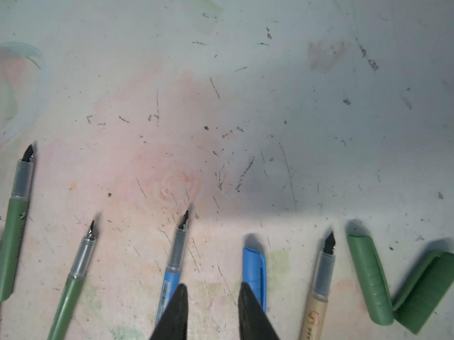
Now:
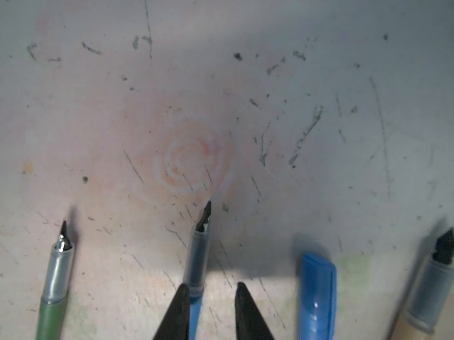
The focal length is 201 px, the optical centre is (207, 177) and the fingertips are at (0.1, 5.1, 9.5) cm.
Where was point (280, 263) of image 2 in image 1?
[231, 255]
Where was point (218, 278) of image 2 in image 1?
[190, 265]
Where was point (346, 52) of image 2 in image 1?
[265, 129]
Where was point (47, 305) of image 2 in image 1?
[73, 279]
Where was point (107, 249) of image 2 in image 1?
[117, 242]
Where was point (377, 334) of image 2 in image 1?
[298, 310]
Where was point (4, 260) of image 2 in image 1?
[44, 249]
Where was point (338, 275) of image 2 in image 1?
[269, 264]
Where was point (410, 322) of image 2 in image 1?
[314, 296]
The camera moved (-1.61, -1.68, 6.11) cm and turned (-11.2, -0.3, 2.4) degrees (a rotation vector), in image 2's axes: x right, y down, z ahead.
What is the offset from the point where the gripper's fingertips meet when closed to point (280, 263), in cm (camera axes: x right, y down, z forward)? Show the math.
In image 1: (231, 255)
Lens distortion: small
With the camera's turn undone = (231, 255) rotated by (11.2, 0.3, -2.4) degrees = (233, 212)
Disparity in y = 212 − 263 = -51 px
Pixels from centre = 212 − 177 = 35 px
Depth = (focal length × move down − pixels from centre × move ahead) ÷ disparity = (201 × (-1.68) − 35 × 6.11) ÷ (-51) = (-337.68 − 213.85) ÷ (-51) = -551.53 ÷ (-51) = 10.8 cm
Right of the camera ≈ 3.9 cm
Down from the camera ≈ 4.3 cm
Offset = (right, down, depth) − fingertips = (3.9, 4.3, 10.8) − (0.1, 5.1, 9.5) = (3.8, -0.8, 1.3) cm
Between the fingers? no
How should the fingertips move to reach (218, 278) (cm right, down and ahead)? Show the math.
In image 1: (190, 265)
Lens distortion: small
With the camera's turn undone = (190, 265) rotated by (11.2, 0.3, -2.4) degrees = (195, 222)
Disparity in y = 222 − 278 = -56 px
Pixels from centre = 222 − 177 = 45 px
Depth = (focal length × move down − pixels from centre × move ahead) ÷ disparity = (201 × (-1.68) − 45 × 6.11) ÷ (-56) = (-337.68 − 274.95) ÷ (-56) = -612.63 ÷ (-56) = 10.9 cm
Right of the camera ≈ 0.5 cm
Down from the camera ≈ 5.1 cm
Offset = (right, down, depth) − fingertips = (0.5, 5.1, 10.9) − (0.1, 5.1, 9.5) = (0.4, 0.0, 1.4) cm
Between the fingers? maybe
